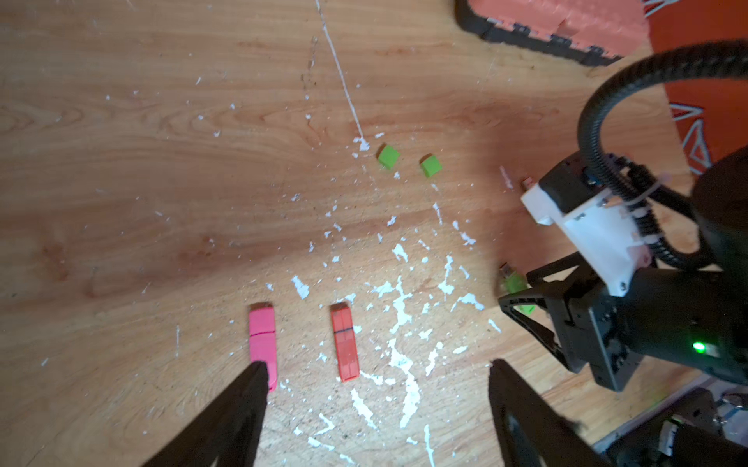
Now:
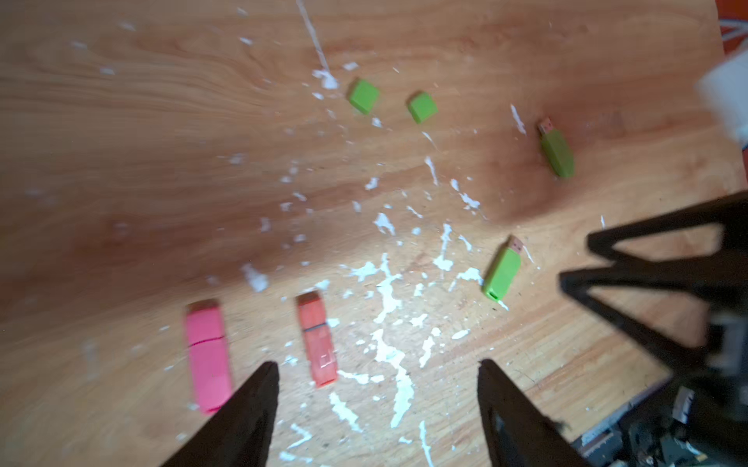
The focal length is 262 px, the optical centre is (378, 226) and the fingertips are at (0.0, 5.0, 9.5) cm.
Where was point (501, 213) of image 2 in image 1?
[493, 249]
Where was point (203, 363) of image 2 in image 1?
[258, 352]
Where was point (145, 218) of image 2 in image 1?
[228, 237]
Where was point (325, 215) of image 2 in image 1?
[355, 242]
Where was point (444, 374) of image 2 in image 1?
[446, 384]
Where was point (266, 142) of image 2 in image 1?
[316, 186]
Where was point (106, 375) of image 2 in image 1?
[186, 355]
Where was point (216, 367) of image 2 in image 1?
[267, 356]
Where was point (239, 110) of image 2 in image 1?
[300, 163]
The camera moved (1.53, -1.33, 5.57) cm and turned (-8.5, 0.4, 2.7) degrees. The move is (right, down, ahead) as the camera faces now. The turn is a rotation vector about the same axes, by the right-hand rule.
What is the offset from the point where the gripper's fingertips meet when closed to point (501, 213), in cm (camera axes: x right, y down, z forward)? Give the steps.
Match in image 1: (493, 249)
Lens distortion: small
Without the rotation = (493, 249) rotated by (8.5, -0.4, -2.7) degrees = (491, 205)
Disparity in x = 491 - 501 = -10 px
Pixels from centre = 491 - 378 = 113 px
Depth = (focal length × move right - pixels from centre × move ahead) / disparity = (262 × 1.53 - 113 × 5.57) / (-10) = (400.86 - 629.41) / (-10) = -228.55 / (-10) = 22.9 cm
Right of the camera = (x - centre x) × depth / focal length = (501 - 378) × 22.9 / 262 = 10.8 cm
Down from the camera = (y - centre y) × depth / focal length = (213 - 226) × 22.9 / 262 = -1.1 cm
From the fingertips = (right, down, depth) - fingertips = (10.8, -1.1, 22.9) - (0.0, 5.0, 9.5) = (10.8, -6.1, 13.4) cm
Would the fingertips close on that exact spot? no
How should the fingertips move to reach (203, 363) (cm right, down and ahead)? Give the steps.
Match in image 1: (258, 352)
Lens distortion: small
Without the rotation = (258, 352) rotated by (8.5, -0.4, -2.7) degrees = (268, 312)
Disparity in x = 268 - 203 = 65 px
Pixels from centre = 268 - 378 = -110 px
Depth = (focal length × move right - pixels from centre × move ahead) / disparity = (262 × 1.53 - (-110) × 5.57) / 65 = (400.86 - (-612.7)) / 65 = 1013.56 / 65 = 15.6 cm
Right of the camera ≈ -10.5 cm
Down from the camera ≈ 7.7 cm
From the fingertips = (right, down, depth) - fingertips = (-10.5, 7.7, 15.6) - (0.0, 5.0, 9.5) = (-10.5, 2.7, 6.1) cm
Would the fingertips close on that exact spot? no
